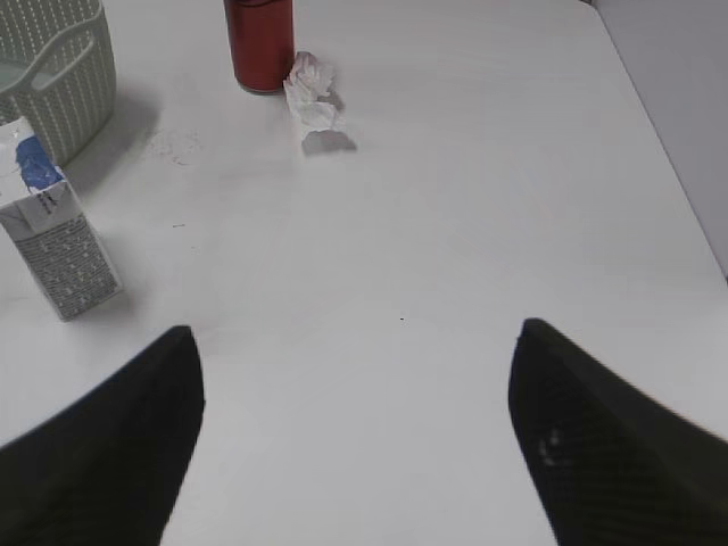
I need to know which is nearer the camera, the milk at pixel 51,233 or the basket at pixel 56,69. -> milk
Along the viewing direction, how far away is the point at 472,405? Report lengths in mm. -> 325
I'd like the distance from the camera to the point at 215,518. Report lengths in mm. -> 282
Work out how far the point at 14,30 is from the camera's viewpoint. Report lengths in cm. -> 47.7
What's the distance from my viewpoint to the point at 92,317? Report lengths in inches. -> 13.7
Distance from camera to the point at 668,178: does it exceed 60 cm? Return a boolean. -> False
